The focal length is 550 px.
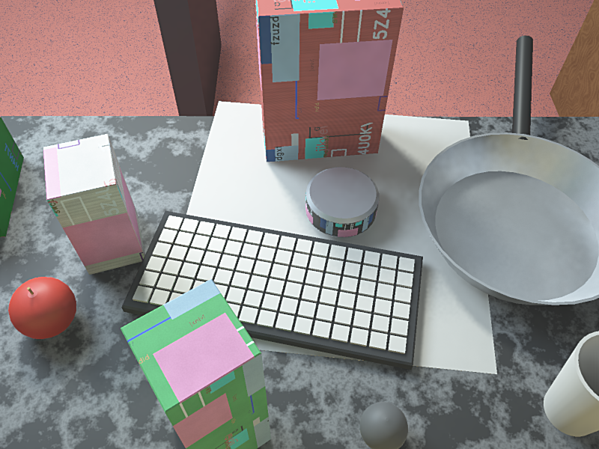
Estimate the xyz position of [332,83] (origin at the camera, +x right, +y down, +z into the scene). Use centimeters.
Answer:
(3.7, -15.8, 61.7)

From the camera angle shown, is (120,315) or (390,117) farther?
(390,117)

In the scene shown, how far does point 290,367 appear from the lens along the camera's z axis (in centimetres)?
54.5

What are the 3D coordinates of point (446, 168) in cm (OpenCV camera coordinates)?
(17.9, -6.8, 66.9)

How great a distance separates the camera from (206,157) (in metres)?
0.71

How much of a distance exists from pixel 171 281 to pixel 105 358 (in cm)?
9.9

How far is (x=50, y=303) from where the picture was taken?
0.53 m

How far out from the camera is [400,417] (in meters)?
0.48

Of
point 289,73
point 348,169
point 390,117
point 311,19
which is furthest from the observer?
point 390,117

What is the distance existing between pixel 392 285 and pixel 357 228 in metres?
0.08

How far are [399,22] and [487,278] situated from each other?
11.37 inches

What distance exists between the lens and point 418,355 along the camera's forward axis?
21.78 inches

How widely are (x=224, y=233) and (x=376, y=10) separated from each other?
285 mm

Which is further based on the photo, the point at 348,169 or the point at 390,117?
the point at 390,117

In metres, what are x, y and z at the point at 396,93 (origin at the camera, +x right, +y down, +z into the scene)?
(0.360, -0.487, 2.040)

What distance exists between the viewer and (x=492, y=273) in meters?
0.61

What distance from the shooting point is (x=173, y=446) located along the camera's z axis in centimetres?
49.9

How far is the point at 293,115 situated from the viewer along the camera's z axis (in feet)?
2.13

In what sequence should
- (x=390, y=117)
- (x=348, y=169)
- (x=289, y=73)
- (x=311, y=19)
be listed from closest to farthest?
(x=311, y=19)
(x=289, y=73)
(x=348, y=169)
(x=390, y=117)

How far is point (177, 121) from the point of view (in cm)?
75.2

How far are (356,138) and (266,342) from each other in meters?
0.28

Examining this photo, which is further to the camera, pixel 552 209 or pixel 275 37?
pixel 552 209

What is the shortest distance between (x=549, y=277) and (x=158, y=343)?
1.461ft
